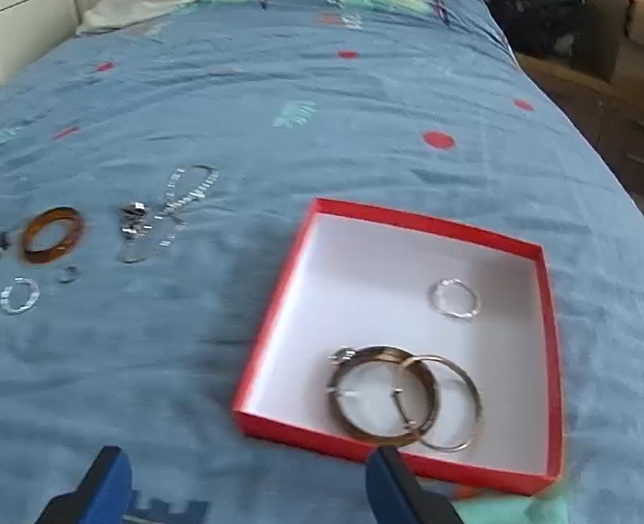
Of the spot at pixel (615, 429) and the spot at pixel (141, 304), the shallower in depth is the spot at pixel (615, 429).
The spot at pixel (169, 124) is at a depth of 22.7 in.
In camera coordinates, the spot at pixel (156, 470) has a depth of 9.4 in.
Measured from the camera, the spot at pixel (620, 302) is 13.8 in away.
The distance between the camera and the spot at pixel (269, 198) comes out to 17.2 in.
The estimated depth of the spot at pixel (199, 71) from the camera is 29.8 in.
